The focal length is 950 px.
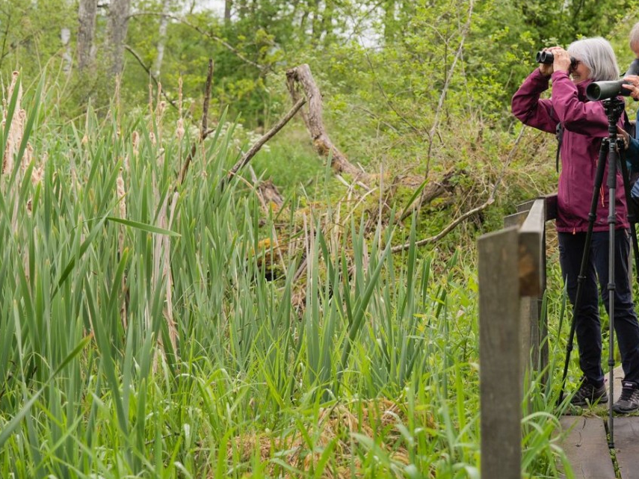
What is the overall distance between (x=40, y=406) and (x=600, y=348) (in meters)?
2.35

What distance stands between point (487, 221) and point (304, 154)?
5.47 m

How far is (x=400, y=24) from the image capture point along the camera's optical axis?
40.9 feet

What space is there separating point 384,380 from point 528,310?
668mm

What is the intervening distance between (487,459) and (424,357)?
1558mm

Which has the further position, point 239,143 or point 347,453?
point 239,143

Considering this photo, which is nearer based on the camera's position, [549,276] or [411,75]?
[549,276]

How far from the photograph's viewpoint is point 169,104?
4.98m

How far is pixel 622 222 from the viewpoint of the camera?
13.1 feet

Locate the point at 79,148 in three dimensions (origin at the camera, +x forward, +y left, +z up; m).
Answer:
(4.40, 1.09, 0.42)

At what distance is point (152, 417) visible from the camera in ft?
9.92

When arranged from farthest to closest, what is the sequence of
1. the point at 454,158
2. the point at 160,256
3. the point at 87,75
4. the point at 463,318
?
the point at 87,75, the point at 454,158, the point at 463,318, the point at 160,256

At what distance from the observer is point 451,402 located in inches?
121

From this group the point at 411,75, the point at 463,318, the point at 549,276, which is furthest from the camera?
the point at 411,75

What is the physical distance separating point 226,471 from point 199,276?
1.12m

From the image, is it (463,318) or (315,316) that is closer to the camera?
(315,316)

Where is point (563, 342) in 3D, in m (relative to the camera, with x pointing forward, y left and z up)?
(5.09, -1.32, -0.56)

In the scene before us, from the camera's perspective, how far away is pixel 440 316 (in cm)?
407

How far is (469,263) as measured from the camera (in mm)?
6915

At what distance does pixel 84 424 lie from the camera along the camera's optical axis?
2.97m

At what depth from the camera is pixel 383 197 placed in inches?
277

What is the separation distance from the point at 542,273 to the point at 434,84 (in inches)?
313

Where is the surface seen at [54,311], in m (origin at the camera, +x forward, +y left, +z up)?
(2.97, 0.81, -0.22)
